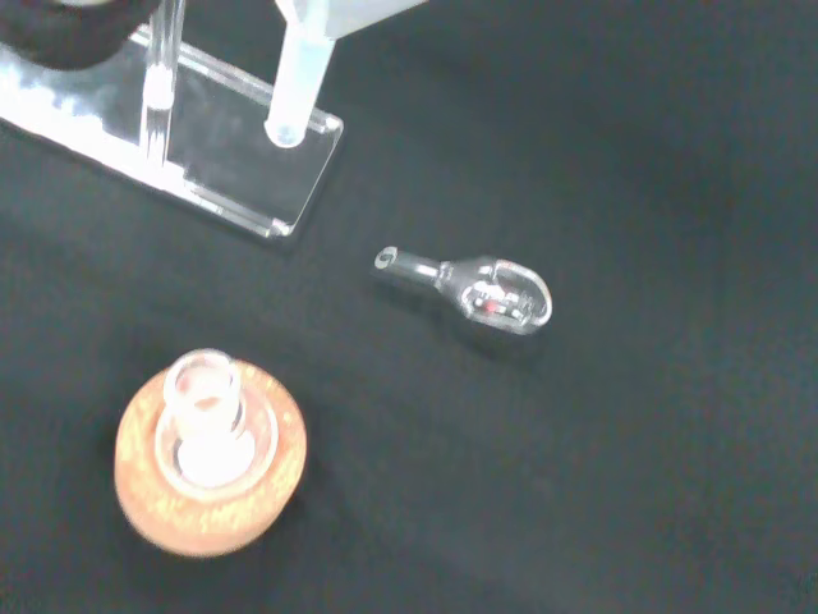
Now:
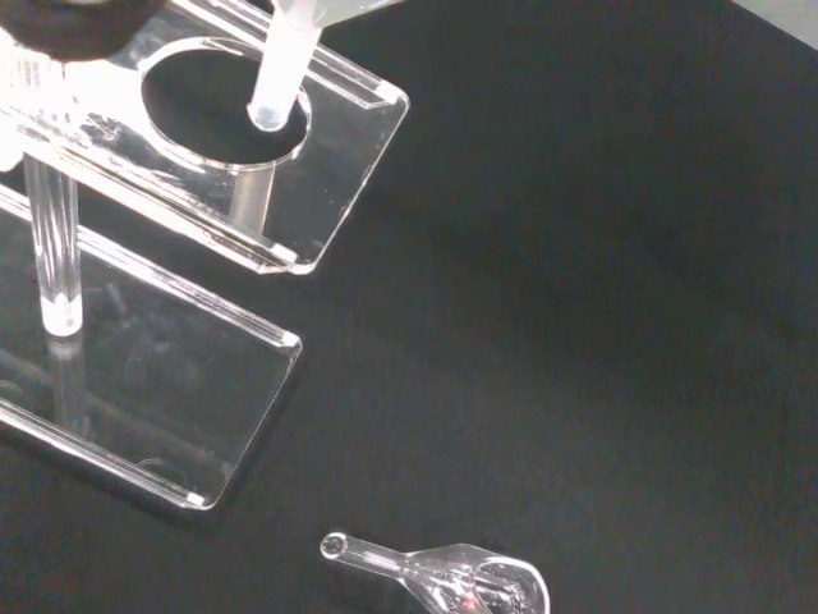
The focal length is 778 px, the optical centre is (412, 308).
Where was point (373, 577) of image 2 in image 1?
[416, 288]
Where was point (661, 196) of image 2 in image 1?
[620, 36]
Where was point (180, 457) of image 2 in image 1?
[260, 200]
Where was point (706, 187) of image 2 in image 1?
[656, 31]
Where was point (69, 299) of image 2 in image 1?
[166, 71]
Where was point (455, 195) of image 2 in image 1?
[452, 27]
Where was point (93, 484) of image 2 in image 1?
[197, 214]
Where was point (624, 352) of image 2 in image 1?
[597, 147]
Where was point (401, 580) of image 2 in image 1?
[437, 285]
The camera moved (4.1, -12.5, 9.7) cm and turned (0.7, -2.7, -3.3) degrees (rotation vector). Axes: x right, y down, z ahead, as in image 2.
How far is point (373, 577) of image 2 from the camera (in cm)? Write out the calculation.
Match in image 1: (416, 288)
Lens distortion: small
Corrected for the turn = (416, 288) rotated by (-0.7, 2.7, 3.3) degrees = (454, 299)
Shift in y = 299 - 577 = -278 px
Pixels from centre = 299 - 308 = -9 px
Depth = (focal length · move down - pixels from centre · move ahead) / shift = (778 · (-12.5) - (-9) · 9.7) / (-278) = (-9725 - (-87.3)) / (-278) = -9637.7 / (-278) = 34.7 cm
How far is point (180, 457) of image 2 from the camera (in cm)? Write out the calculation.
Match in image 1: (260, 200)
Lens distortion: small
Corrected for the turn = (260, 200) rotated by (-0.7, 2.7, 3.3) degrees = (304, 203)
Shift in y = 203 - 457 = -254 px
Pixels from centre = 203 - 308 = -105 px
Depth = (focal length · move down - pixels from centre · move ahead) / shift = (778 · (-12.5) - (-105) · 9.7) / (-254) = (-9725 - (-1018.5)) / (-254) = -8706.5 / (-254) = 34.3 cm
